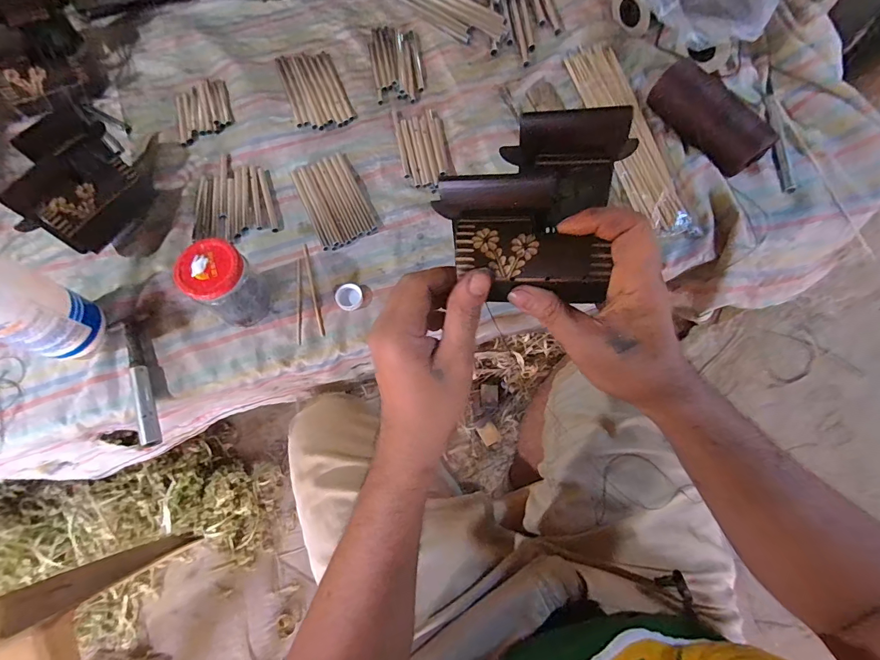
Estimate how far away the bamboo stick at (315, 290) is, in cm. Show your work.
Edge pixels: (304, 245), (324, 336)
Real size ≈ 11.3 cm
Apparent size = √((324 − 304)² + (336 − 245)²) = 93 px
Focal length ≈ 410 px
Distance from the camera = focal length × real size / apparent size = 410 × 11.3 / 93 = 49.8 cm
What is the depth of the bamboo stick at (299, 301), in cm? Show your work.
Edge pixels: (299, 258), (299, 345)
Real size ≈ 10.4 cm
Apparent size = 345 − 258 = 87 px
Distance from the camera = focal length × real size / apparent size = 410 × 10.4 / 87 = 49.0 cm
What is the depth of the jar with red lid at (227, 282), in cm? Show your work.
Edge pixels: (181, 252), (270, 310)
Real size ≈ 11.6 cm
Apparent size = √((270 − 181)² + (310 − 252)²) = 106 px
Distance from the camera = focal length × real size / apparent size = 410 × 11.6 / 106 = 44.9 cm
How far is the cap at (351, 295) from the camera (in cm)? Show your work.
Edge pixels: (334, 297), (364, 297)
Real size ≈ 3.6 cm
Apparent size = 364 − 334 = 30 px
Distance from the camera = focal length × real size / apparent size = 410 × 3.6 / 30 = 49.2 cm
